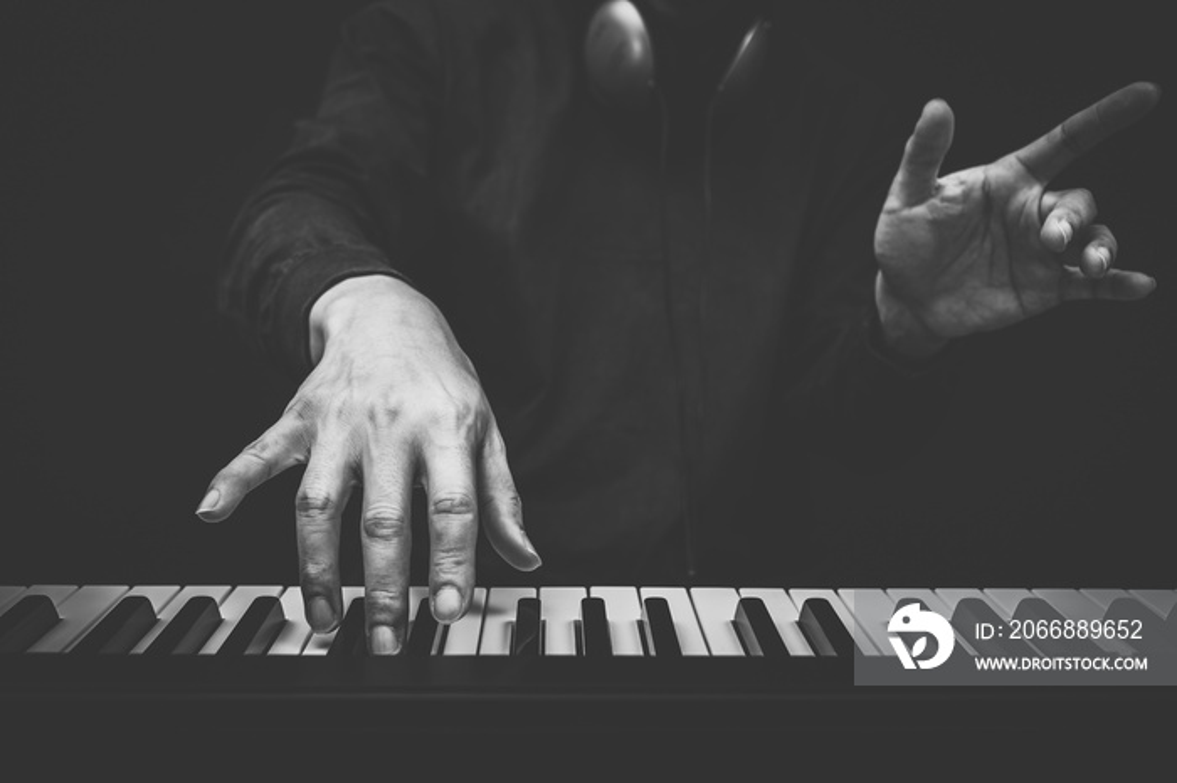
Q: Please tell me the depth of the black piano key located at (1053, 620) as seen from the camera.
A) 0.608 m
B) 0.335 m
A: A
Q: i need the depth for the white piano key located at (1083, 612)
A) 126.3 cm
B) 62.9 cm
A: B
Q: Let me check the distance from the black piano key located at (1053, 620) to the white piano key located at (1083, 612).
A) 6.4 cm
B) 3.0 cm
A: B
